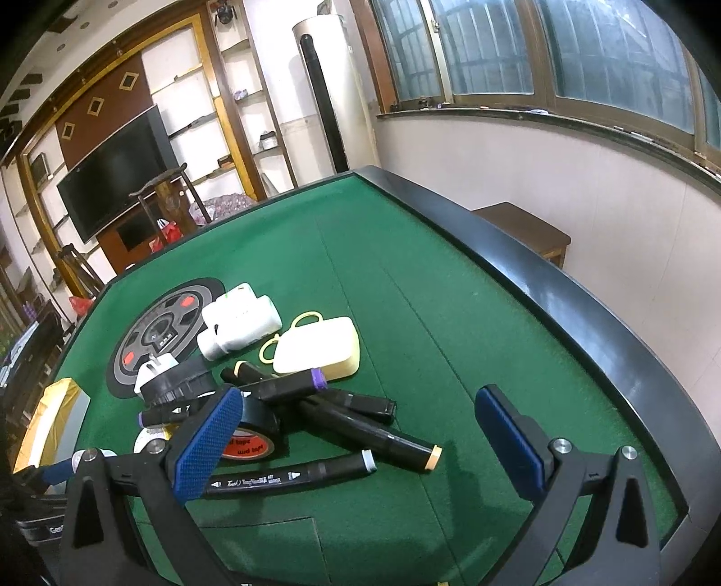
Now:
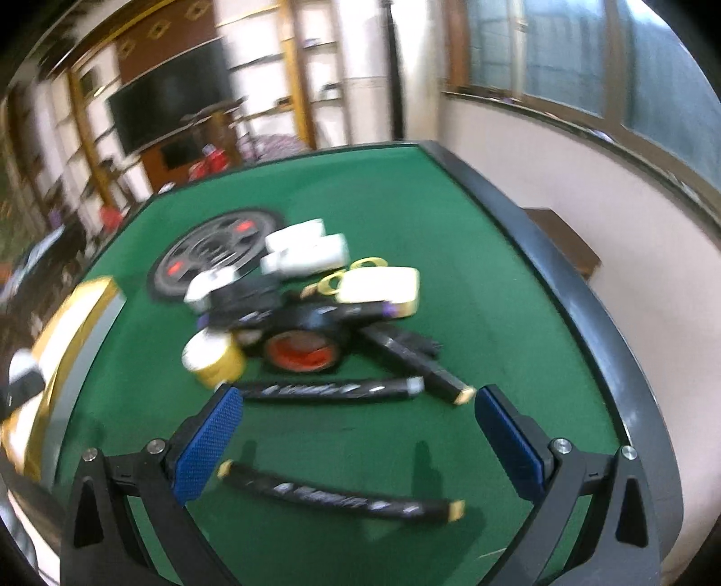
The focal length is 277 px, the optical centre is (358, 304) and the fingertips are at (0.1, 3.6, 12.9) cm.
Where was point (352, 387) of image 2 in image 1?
[296, 475]
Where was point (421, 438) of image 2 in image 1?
[390, 517]
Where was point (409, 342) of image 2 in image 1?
[357, 407]
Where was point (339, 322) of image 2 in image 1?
[265, 404]
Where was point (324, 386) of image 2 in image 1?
[267, 477]
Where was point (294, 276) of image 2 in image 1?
[233, 349]
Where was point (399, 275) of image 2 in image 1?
[335, 329]
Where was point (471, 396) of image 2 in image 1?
[442, 455]
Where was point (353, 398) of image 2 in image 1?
[301, 486]
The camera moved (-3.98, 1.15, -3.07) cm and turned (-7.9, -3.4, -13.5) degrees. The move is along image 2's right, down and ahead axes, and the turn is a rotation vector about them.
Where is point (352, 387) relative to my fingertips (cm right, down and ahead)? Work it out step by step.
Same point in image 1: (296, 475)
Lens distortion: too large to triangulate
Depth by eye ≈ 17.1 cm
Right of the camera ≈ -0.4 cm
Down from the camera ≈ 5.3 cm
From the fingertips = (right, down, depth) - fingertips = (-0.4, 5.3, 17.1) - (0.1, 3.6, 12.9) = (-0.5, 1.7, 4.2) cm
Between the fingers? no
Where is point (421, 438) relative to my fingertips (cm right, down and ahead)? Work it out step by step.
Same point in image 1: (390, 517)
Lens distortion: too large to triangulate
Depth by eye ≈ 15.8 cm
Right of the camera ≈ 3.9 cm
Down from the camera ≈ 8.5 cm
From the fingertips = (right, down, depth) - fingertips = (3.9, 8.5, 15.8) - (0.1, 3.6, 12.9) = (3.8, 4.9, 2.9) cm
Between the fingers? no
